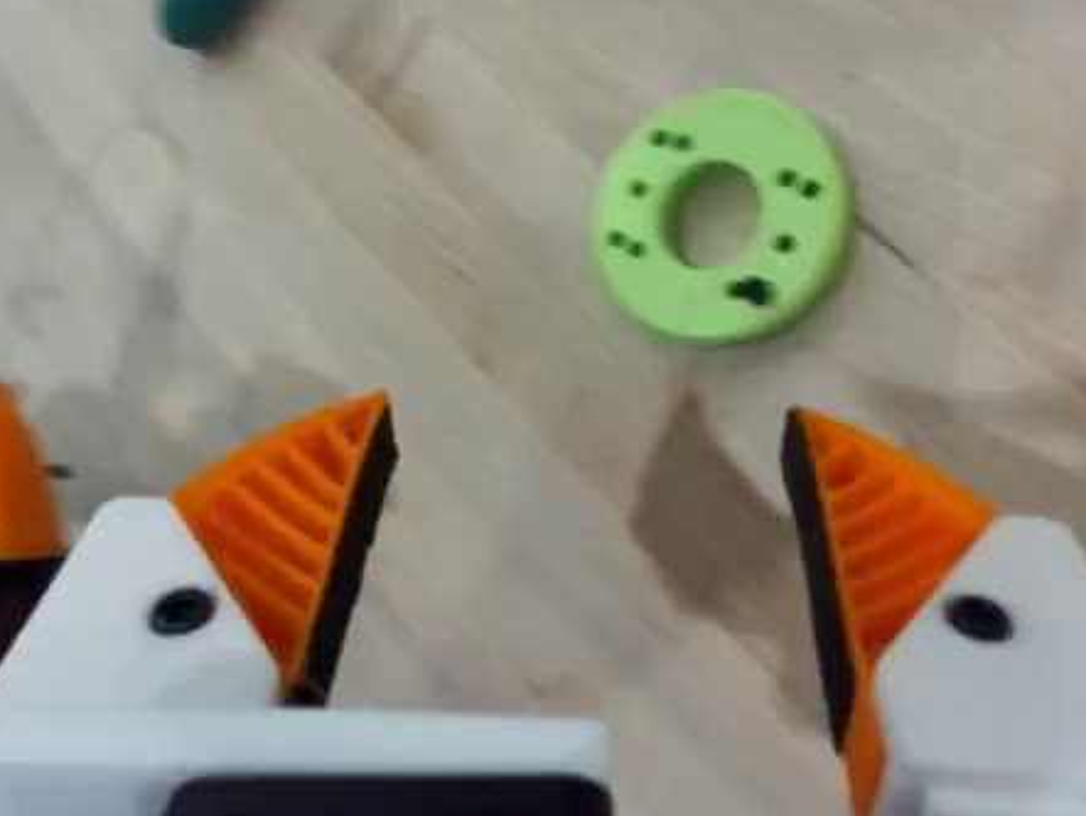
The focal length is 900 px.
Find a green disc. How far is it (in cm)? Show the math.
Pixel: (713, 306)
Endpoints: (628, 312), (814, 126)
Apparent size = √((814 - 628)² + (312 - 126)²) = 263 px
True size ≈ 8.8 cm
Depth = focal length · true size / apparent size = 900 · 8.8 / 263 = 30.1 cm
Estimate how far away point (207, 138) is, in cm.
44.5
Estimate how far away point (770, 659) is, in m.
0.319
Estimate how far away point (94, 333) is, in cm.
47.7
